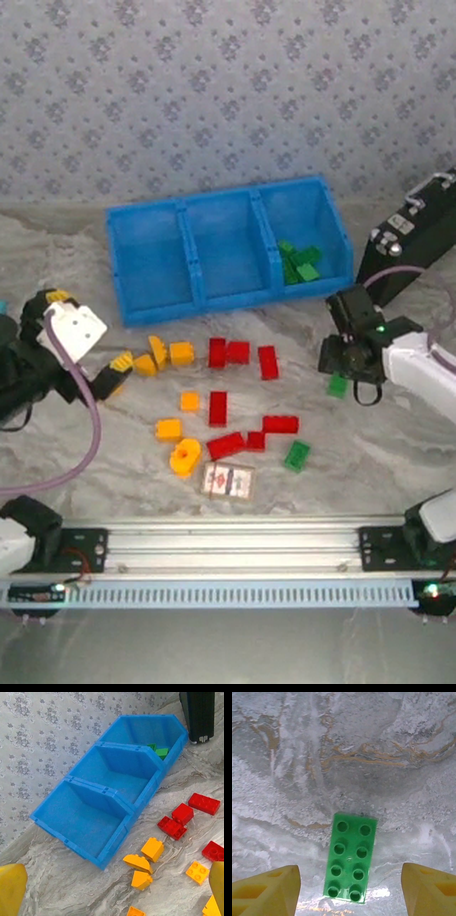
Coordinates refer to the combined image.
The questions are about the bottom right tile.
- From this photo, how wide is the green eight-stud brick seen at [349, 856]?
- 3 centimetres
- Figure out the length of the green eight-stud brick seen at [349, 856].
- 6 centimetres
